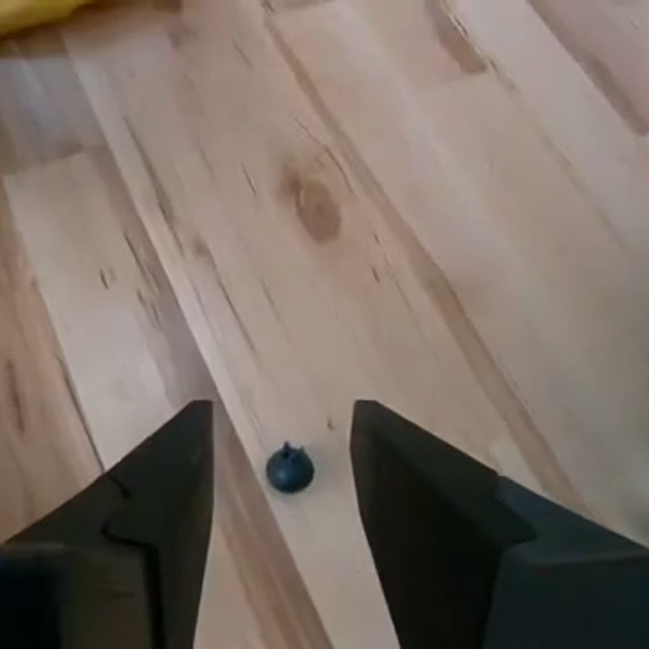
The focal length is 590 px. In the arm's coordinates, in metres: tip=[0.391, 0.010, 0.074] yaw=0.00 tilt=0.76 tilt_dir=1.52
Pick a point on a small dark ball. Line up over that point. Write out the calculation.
Small dark ball: at (291, 469)
Where the gripper would land: (257, 495)
Offset right in the picture ≈ 0.010 m
Offset up in the picture ≈ 0.006 m
Picture right, in the arm's axes = (cos(yaw), sin(yaw)) = (cos(0.00), sin(0.00)) = (1.000, 0.000)
Picture up, in the arm's axes = (-sin(yaw), cos(yaw)) = (0.000, 1.000)
Move = offset right × picture right + offset up × picture up = 0.010 × (1.000, 0.000) + 0.006 × (0.000, 1.000) = (0.010, 0.006) m
Goal = tip + move = (0.391, 0.010) + (0.010, 0.006) = (0.401, 0.016) m
Distance to move = √(0.010² + 0.006²) = 0.012 m
Already lined up (within 0.02 m)? 0.012 < 0.02, so yes
